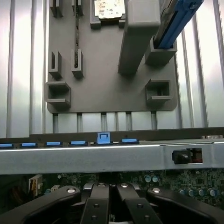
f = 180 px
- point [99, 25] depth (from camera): 0.307 meters
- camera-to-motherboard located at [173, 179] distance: 0.267 meters
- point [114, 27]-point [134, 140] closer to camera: point [134, 140]
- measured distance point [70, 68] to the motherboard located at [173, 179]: 0.232 meters
